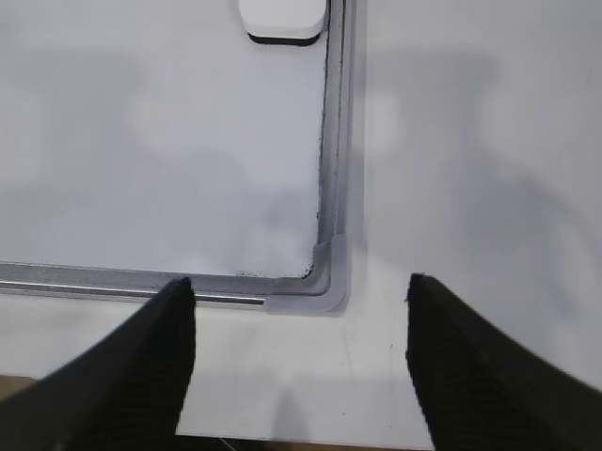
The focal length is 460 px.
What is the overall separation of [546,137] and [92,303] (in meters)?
0.32

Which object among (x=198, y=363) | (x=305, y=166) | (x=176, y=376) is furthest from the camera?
(x=305, y=166)

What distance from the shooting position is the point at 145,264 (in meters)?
0.29

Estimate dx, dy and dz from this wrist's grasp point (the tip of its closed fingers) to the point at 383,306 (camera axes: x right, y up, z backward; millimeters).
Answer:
(50, -34, -159)

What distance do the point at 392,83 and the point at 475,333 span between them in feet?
0.90

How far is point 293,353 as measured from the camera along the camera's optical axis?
0.27 metres

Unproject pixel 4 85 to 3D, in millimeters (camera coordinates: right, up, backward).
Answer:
(-216, 89, -336)

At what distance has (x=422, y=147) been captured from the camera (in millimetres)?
317

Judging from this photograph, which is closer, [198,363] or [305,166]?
[198,363]

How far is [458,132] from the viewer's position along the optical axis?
321 millimetres

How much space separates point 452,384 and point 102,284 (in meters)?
0.24

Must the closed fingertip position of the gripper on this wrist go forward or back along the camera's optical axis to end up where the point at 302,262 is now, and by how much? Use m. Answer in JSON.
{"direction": "forward", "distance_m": 0.165}

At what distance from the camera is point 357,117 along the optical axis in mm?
326

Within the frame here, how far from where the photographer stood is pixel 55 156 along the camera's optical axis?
0.32m

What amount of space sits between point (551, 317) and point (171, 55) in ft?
1.02

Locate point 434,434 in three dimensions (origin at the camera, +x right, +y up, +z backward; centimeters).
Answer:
(2.9, -5.0, -10.3)

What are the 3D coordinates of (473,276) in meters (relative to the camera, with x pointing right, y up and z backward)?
(0.105, -0.042, -0.285)

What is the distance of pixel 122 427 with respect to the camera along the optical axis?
0.243 feet

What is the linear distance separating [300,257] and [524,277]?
0.14 m

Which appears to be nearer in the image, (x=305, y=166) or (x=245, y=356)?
(x=245, y=356)

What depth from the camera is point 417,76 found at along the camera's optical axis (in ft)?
1.11

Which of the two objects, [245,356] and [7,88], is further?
[7,88]

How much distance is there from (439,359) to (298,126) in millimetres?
244

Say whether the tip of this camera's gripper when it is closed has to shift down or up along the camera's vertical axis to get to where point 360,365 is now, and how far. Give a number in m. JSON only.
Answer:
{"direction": "down", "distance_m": 0.066}

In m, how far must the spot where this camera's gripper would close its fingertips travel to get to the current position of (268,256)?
0.17

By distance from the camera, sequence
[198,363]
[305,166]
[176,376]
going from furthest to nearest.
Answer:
[305,166], [198,363], [176,376]

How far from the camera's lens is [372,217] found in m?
0.30
